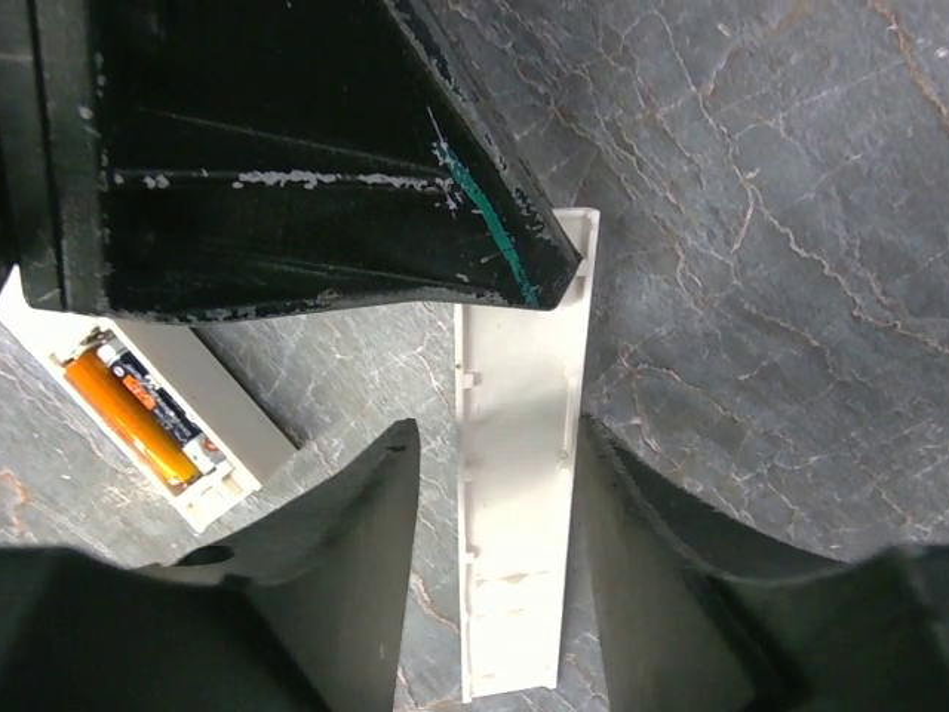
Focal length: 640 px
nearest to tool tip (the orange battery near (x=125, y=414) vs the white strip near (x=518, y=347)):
the white strip
